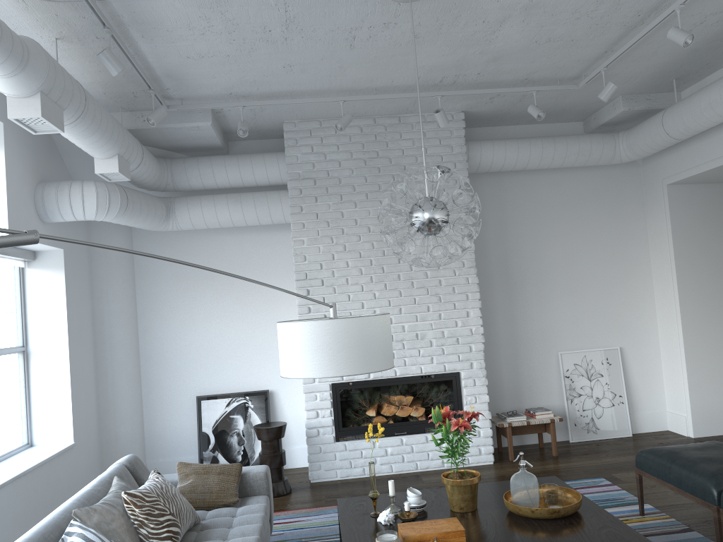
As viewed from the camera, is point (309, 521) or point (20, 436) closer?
point (309, 521)

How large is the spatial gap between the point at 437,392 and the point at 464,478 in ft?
7.76

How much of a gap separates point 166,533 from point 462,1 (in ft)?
10.7

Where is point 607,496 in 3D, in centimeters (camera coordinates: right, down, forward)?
(175, 161, 446)

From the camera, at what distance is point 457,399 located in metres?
5.62

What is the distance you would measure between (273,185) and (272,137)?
0.59m

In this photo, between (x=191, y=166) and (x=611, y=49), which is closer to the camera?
(x=611, y=49)

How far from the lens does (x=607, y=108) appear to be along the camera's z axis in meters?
5.96

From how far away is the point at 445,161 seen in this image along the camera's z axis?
5737mm

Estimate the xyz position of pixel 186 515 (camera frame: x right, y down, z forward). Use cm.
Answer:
(-88, 124, 316)

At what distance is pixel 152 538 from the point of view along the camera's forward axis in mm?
2903

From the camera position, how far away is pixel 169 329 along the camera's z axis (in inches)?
237

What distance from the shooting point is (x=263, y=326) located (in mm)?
6096

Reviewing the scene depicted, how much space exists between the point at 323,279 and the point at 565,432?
2919mm

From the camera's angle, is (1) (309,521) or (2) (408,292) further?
(2) (408,292)

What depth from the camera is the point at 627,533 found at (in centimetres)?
278

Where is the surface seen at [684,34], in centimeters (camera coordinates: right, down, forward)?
(192, -141, 372)

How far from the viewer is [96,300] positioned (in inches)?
225

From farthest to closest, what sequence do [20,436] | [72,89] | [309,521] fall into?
[20,436] > [309,521] > [72,89]

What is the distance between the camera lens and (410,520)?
312 centimetres

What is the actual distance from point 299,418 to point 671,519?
10.9 ft

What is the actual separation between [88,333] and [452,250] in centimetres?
365

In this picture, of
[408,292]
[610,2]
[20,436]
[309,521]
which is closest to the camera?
[610,2]
